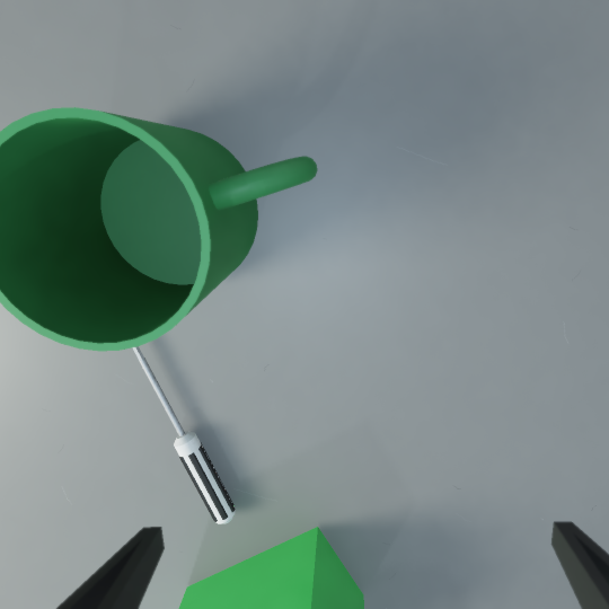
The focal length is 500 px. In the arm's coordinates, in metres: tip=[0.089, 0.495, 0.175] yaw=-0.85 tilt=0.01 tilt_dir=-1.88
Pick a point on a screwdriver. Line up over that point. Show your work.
Screwdriver: pixel (195, 459)
Where the gripper would land: (352, 313)
Error right in the picture ≈ -0.088 m
Error up in the picture ≈ -0.081 m
Picture right, in the arm's axes = (cos(yaw), sin(yaw)) = (cos(-0.85), sin(-0.85)) = (0.660, -0.751)
Picture up, in the arm's axes = (-sin(yaw), cos(yaw)) = (0.751, 0.660)
Move = error right × picture right + error up × picture up = -0.088 × (0.660, -0.751) + (-0.081) × (0.751, 0.660) = (-0.119, 0.013) m
New position = tip + move = (0.089, 0.495) + (-0.119, 0.013) = (-0.030, 0.508) m
Distance to move = √((-0.119)² + 0.013²) = 0.120 m
Lined up to begin with (within 0.02 m)? 0.120 ≥ 0.02, so no
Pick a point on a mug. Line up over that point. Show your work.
Mug: pixel (111, 222)
Where the gripper would land: (352, 313)
Error right in the picture ≈ -0.121 m
Error up in the picture ≈ 0.050 m
Picture right, in the arm's axes = (cos(yaw), sin(yaw)) = (cos(-0.85), sin(-0.85)) = (0.660, -0.751)
Picture up, in the arm's axes = (-sin(yaw), cos(yaw)) = (0.751, 0.660)
Move = error right × picture right + error up × picture up = -0.121 × (0.660, -0.751) + 0.050 × (0.751, 0.660) = (-0.042, 0.124) m
New position = tip + move = (0.089, 0.495) + (-0.042, 0.124) = (0.047, 0.619) m
Distance to move = √((-0.042)² + 0.124²) = 0.131 m
Lined up to begin with (within 0.02 m)? 0.131 ≥ 0.02, so no
